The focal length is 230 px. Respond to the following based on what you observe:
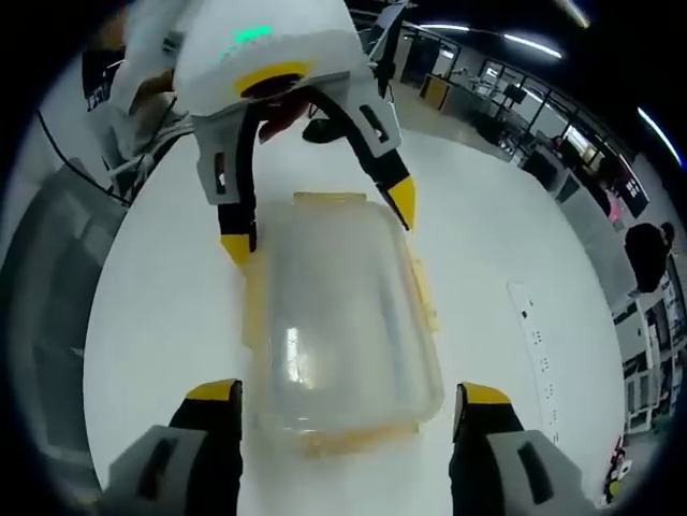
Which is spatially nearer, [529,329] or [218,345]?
[218,345]

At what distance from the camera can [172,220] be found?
0.771 ft

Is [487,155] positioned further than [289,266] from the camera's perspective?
Yes

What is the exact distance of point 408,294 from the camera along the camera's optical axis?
0.182 m

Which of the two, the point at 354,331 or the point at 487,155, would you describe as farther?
the point at 487,155

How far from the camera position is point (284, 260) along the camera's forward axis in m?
0.187

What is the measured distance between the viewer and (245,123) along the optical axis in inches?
3.72

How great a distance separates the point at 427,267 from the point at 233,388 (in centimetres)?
23.3

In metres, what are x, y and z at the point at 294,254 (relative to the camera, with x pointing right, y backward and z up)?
(-0.043, -0.189, 0.017)

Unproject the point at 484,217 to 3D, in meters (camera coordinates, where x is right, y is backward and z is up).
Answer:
(0.246, -0.335, 0.099)

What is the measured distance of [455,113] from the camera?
120.11 inches

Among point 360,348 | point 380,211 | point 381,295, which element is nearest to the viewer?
point 360,348

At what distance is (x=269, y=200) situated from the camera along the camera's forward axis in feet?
0.891

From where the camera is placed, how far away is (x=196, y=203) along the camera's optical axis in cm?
25.5

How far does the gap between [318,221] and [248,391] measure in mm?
162

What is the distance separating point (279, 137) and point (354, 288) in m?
0.362

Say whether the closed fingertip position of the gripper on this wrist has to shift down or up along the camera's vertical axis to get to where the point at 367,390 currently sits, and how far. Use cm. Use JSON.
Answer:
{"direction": "down", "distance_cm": 2.8}

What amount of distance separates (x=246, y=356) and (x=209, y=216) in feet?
0.605

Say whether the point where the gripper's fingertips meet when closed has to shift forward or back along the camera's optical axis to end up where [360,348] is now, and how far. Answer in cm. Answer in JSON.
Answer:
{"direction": "forward", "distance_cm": 3.2}

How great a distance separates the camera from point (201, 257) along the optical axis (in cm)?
21.6

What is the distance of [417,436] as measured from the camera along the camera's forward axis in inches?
6.15

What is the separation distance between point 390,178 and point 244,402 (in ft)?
0.661

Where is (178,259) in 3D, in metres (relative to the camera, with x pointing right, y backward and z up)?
(-0.191, -0.209, 0.017)

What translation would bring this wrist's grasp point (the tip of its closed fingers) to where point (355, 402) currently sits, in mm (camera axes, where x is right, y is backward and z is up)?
(-4, -14, -35)

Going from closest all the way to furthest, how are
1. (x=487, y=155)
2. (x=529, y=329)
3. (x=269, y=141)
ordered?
(x=529, y=329) < (x=269, y=141) < (x=487, y=155)

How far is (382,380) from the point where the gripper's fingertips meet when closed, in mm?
35

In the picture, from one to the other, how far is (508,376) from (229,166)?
327 millimetres
